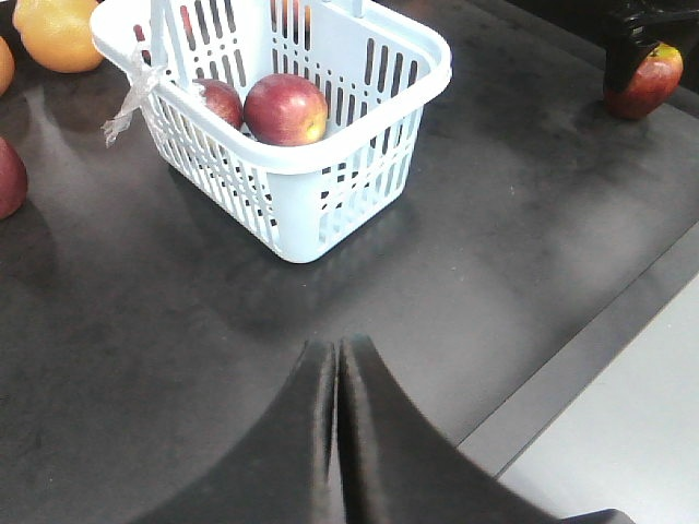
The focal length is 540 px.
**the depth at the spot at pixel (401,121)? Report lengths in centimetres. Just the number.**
41.9

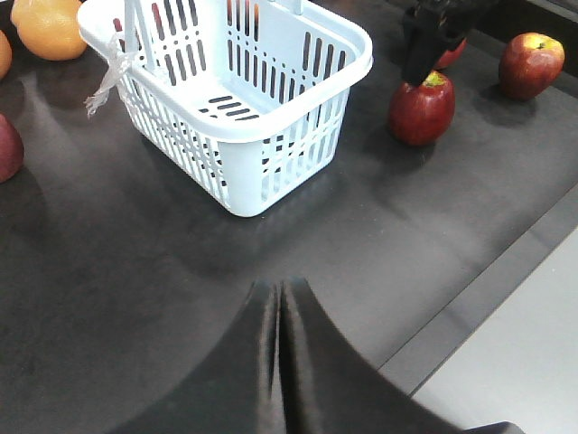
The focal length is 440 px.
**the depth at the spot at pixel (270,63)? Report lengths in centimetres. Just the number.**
53.3

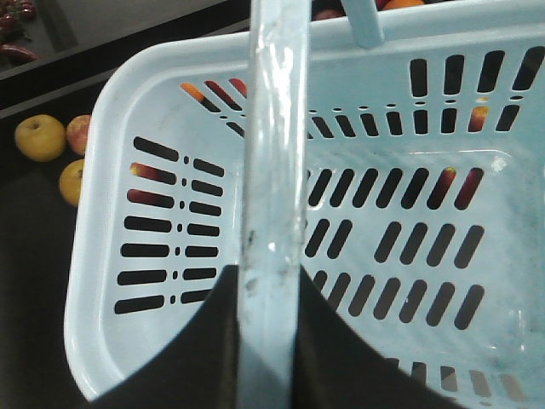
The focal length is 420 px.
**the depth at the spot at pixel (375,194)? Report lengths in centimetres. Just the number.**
32.4

